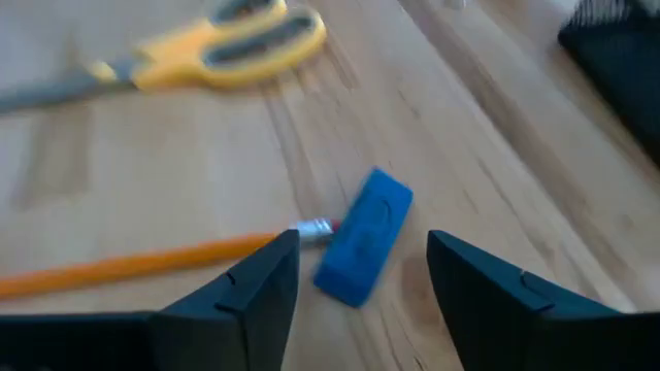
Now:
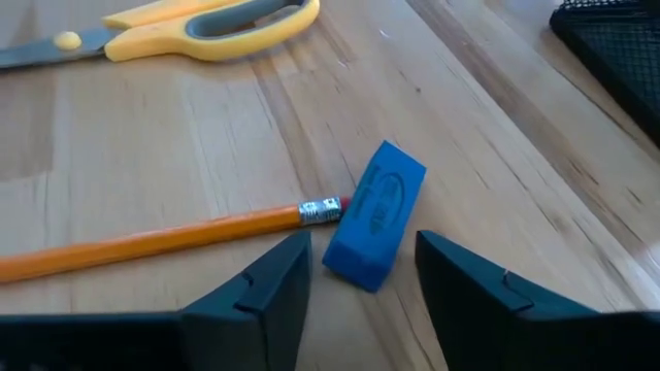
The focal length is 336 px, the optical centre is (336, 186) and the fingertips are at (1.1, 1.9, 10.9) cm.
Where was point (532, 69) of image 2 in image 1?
[536, 89]
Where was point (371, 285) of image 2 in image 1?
[355, 303]
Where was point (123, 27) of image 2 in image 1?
[147, 56]
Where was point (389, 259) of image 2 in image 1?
[372, 279]
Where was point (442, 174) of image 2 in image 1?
[434, 200]
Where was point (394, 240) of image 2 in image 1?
[377, 262]
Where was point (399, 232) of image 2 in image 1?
[384, 255]
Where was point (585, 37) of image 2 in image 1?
[590, 56]
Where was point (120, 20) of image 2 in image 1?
[145, 50]
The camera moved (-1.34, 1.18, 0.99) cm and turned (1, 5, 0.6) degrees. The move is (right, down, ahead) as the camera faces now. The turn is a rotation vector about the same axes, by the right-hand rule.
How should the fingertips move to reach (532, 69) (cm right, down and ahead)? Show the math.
In image 1: (536, 89)
Lens distortion: small
With the camera's turn undone = (536, 89) rotated by (-1, -5, -0.6) degrees = (496, 98)
Parallax in x = 496 - 532 = -36 px
Pixels from centre = 496 - 336 = 160 px
Depth = (focal length × move right - pixels from centre × move ahead) / parallax = (336 × (-1.34) - 160 × 0.99) / (-36) = (-450.24 - 158.4) / (-36) = -608.64 / (-36) = 16.9 cm
Right of the camera ≈ 10.0 cm
Down from the camera ≈ -6.0 cm
From the fingertips = (right, down, depth) - fingertips = (10.0, -6.0, 16.9) - (1.1, 1.9, 10.9) = (8.9, -7.9, 6.0) cm
Between the fingers? no
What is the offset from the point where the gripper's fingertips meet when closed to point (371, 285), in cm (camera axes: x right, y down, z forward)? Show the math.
In image 1: (355, 303)
Lens distortion: small
With the camera's turn undone = (355, 303) rotated by (-1, -5, -0.6) degrees = (327, 309)
Parallax in x = 327 - 371 = -44 px
Pixels from centre = 327 - 336 = -9 px
Depth = (focal length × move right - pixels from centre × move ahead) / parallax = (336 × (-1.34) - (-9) × 0.99) / (-44) = (-450.24 - (-8.91)) / (-44) = -441.33 / (-44) = 10.0 cm
Right of the camera = (x - centre x) × depth / focal length = (371 - 336) × 10.0 / 336 = 1.0 cm
Down from the camera = (y - centre y) × depth / focal length = (285 - 186) × 10.0 / 336 = 2.9 cm
From the fingertips = (right, down, depth) - fingertips = (1.0, 2.9, 10.0) - (1.1, 1.9, 10.9) = (-0.1, 1.0, -0.9) cm
Between the fingers? yes
